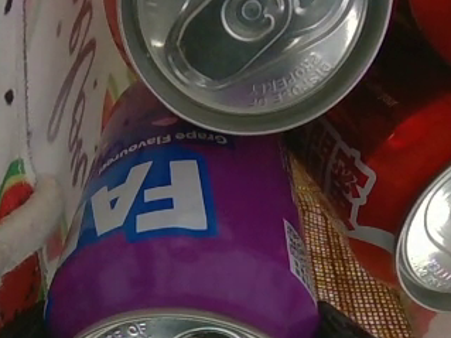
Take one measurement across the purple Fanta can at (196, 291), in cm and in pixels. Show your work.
True size ≈ 5.6 cm
Edges: (67, 247), (316, 332)
Size in pixels = √((316 - 67)² + (332 - 247)²) = 263 px
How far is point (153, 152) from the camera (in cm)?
13.2
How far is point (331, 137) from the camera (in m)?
0.148
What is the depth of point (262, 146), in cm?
14.2
